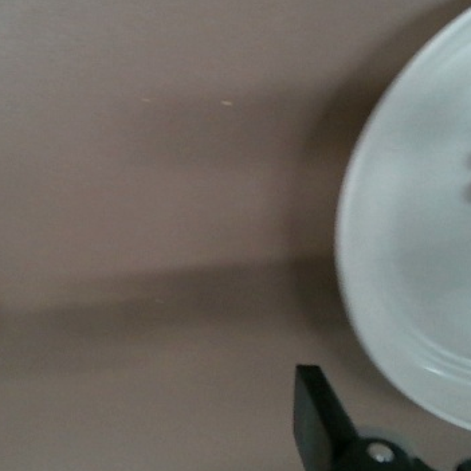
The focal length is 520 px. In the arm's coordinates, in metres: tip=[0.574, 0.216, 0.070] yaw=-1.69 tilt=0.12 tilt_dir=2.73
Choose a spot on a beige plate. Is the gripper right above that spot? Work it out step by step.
Beige plate: at (392, 306)
Going straight down, the gripper lands at: (160, 281)
Error right in the image ≈ 0.102 m
Error up in the image ≈ -0.007 m
Image right, in the arm's axes = (cos(yaw), sin(yaw)) = (cos(-1.69), sin(-1.69)) = (-0.119, -0.993)
Image up, in the arm's axes = (-sin(yaw), cos(yaw)) = (0.993, -0.119)
Move = error right × image right + error up × image up = 0.102 × (-0.119, -0.993) + (-0.007) × (0.993, -0.119) = (-0.019, -0.100) m
Goal = tip + move = (0.574, 0.216) + (-0.019, -0.100) = (0.555, 0.116) m
Length of the move = √((-0.019)² + (-0.100)²) = 0.102 m
Lined up (within 0.02 m)? 0.102 ≥ 0.02, so no
